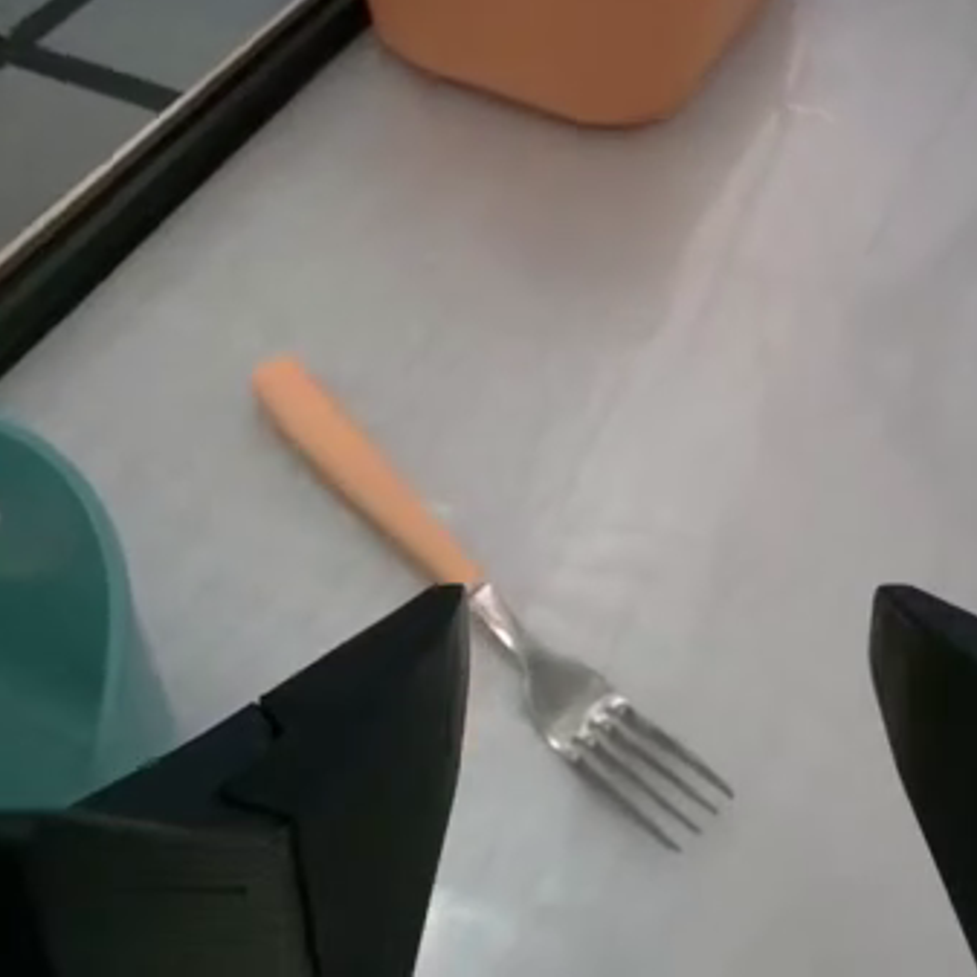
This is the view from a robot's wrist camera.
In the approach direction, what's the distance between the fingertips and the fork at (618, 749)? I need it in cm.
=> approx. 12.9 cm
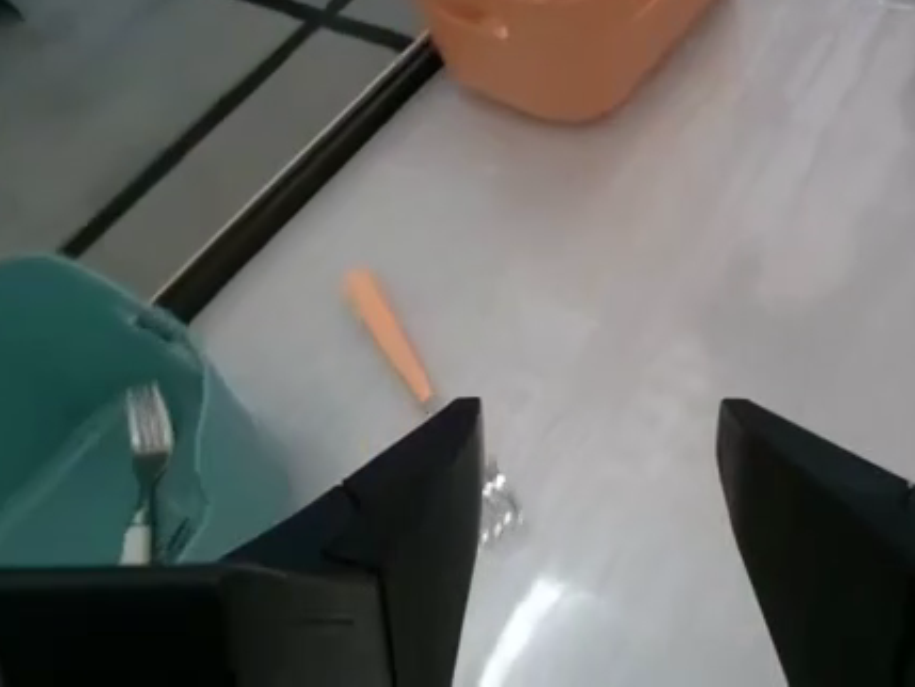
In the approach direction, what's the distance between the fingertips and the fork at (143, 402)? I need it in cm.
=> approx. 27.5 cm
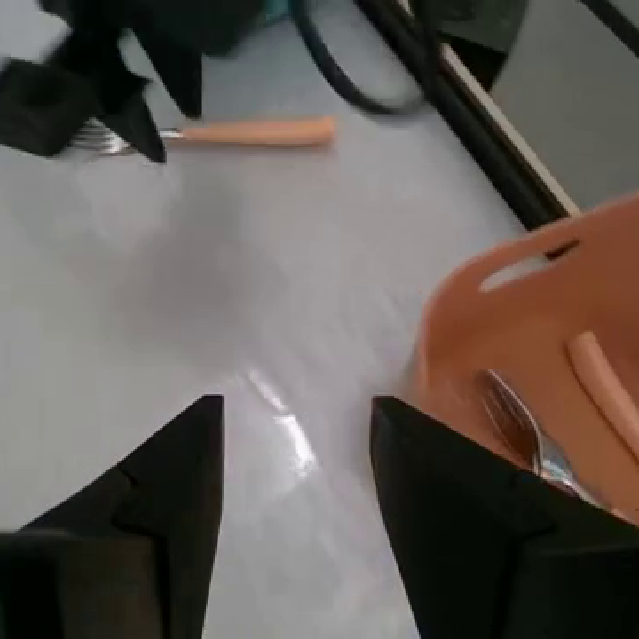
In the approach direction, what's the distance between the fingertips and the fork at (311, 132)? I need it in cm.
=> approx. 34.1 cm
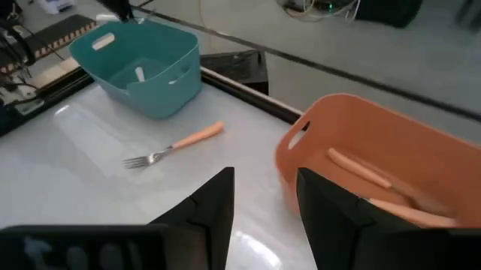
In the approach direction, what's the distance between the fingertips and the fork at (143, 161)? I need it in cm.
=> approx. 33.3 cm
